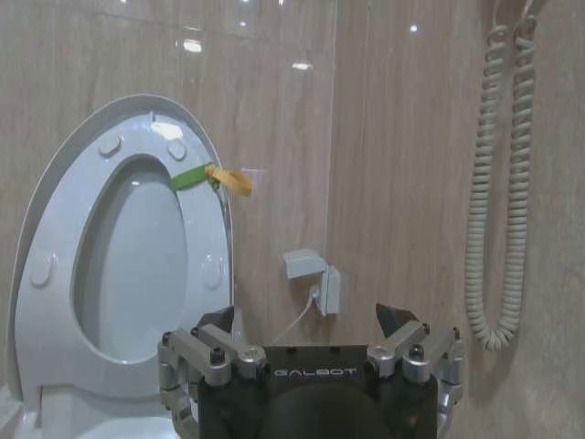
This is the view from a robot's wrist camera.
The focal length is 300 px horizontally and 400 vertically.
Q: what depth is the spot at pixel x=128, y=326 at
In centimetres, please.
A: ~59.4 cm
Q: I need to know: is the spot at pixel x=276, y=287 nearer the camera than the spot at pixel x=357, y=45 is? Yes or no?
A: No
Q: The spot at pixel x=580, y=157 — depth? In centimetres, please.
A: ~26.4 cm
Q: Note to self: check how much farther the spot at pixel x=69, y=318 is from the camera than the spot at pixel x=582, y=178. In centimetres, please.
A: ~25.6 cm
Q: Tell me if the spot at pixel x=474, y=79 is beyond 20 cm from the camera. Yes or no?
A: Yes
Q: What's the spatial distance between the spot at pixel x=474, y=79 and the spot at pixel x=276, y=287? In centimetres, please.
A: ~70.6 cm
